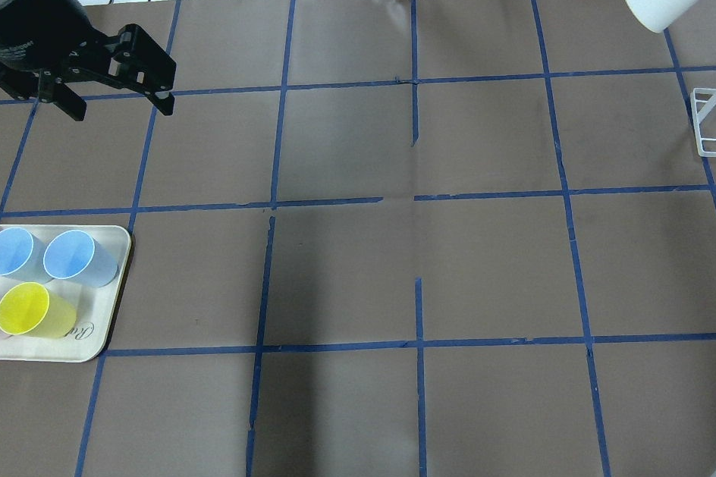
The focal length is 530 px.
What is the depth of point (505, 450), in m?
0.717
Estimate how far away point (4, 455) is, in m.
0.753
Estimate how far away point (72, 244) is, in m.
0.821
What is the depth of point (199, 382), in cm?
77.7
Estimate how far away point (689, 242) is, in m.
0.830
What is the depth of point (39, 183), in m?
0.941
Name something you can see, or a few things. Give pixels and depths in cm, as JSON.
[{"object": "blue cup near tray corner", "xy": [73, 255], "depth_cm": 83.1}]
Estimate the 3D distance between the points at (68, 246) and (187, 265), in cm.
17.5
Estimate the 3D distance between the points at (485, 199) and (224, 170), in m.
0.458
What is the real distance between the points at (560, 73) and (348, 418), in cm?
69.4
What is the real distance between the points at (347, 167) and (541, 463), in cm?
53.9
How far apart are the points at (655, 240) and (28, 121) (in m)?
1.131
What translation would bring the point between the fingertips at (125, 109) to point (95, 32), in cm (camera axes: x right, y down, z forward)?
2.8, -4.4, -9.8
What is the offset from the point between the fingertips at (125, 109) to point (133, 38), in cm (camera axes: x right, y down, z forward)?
5.7, -4.0, -9.7
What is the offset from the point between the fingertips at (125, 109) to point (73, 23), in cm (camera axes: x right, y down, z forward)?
2.6, -4.2, -12.3
